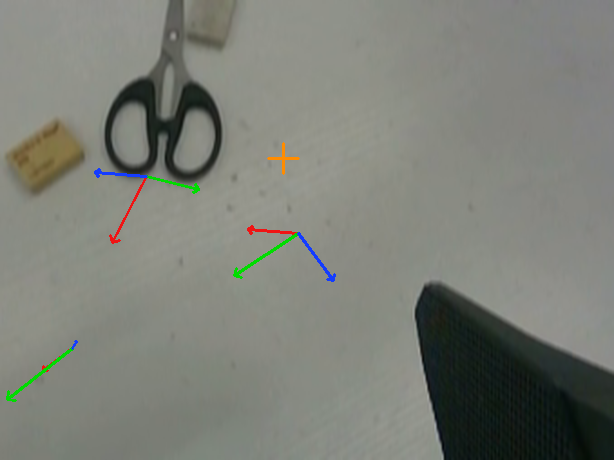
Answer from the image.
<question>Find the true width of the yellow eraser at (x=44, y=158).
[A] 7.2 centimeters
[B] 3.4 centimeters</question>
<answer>[B] 3.4 centimeters</answer>
